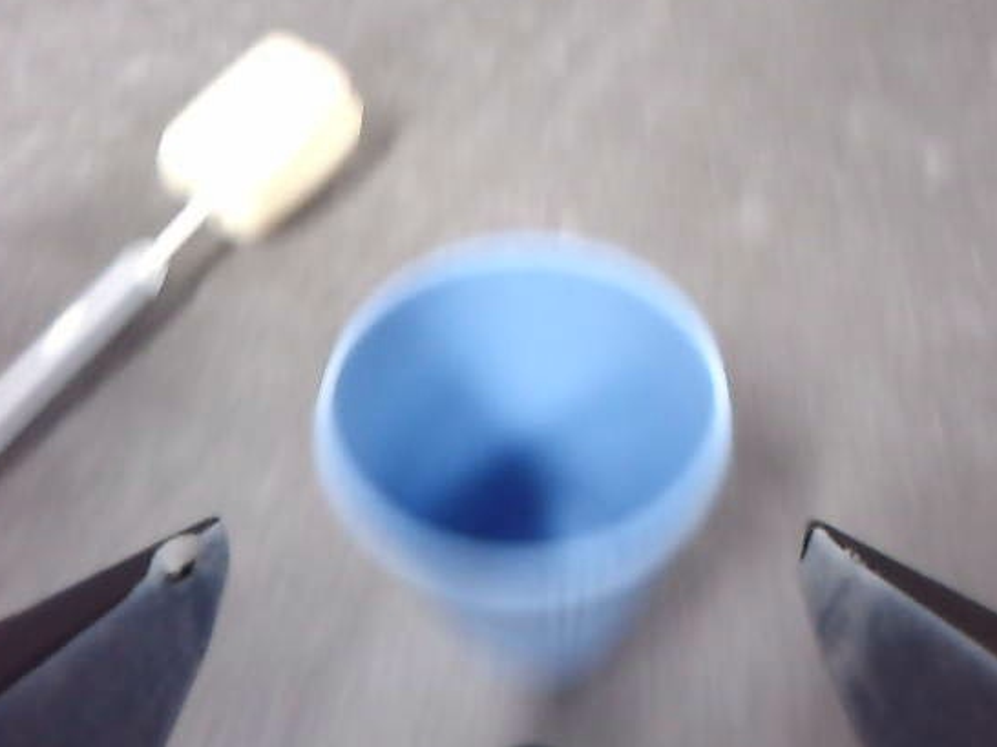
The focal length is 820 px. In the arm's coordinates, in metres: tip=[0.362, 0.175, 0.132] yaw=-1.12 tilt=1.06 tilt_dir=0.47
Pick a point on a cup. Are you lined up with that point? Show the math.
Cup: pixel (523, 430)
Spot straight below the gripper: (518, 584)
Offset right in the image ≈ 0.001 m
Offset up in the image ≈ 0.065 m
Image right, in the arm's axes = (cos(yaw), sin(yaw)) = (cos(-1.12), sin(-1.12)) = (0.436, -0.900)
Image up, in the arm's axes = (-sin(yaw), cos(yaw)) = (0.900, 0.436)
Move = offset right × image right + offset up × image up = 0.001 × (0.436, -0.900) + 0.065 × (0.900, 0.436) = (0.059, 0.027) m
Target = tip + move = (0.362, 0.175) + (0.059, 0.027) = (0.421, 0.202) m
Length of the move = √(0.059² + 0.027²) = 0.065 m
Lined up (within 0.02 m)? 0.065 ≥ 0.02, so no
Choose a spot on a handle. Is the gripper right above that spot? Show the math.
Handle: pixel (128, 284)
Spot straight below the gripper: (518, 584)
Offset right in the image ≈ -0.145 m
Offset up in the image ≈ 0.155 m
Image right, in the arm's axes = (cos(yaw), sin(yaw)) = (cos(-1.12), sin(-1.12)) = (0.436, -0.900)
Image up, in the arm's axes = (-sin(yaw), cos(yaw)) = (0.900, 0.436)
Move = offset right × image right + offset up × image up = -0.145 × (0.436, -0.900) + 0.155 × (0.900, 0.436) = (0.076, 0.198) m
Target = tip + move = (0.362, 0.175) + (0.076, 0.198) = (0.438, 0.373) m
Length of the move = √(0.076² + 0.198²) = 0.212 m
Lined up (within 0.02 m)? 0.212 ≥ 0.02, so no
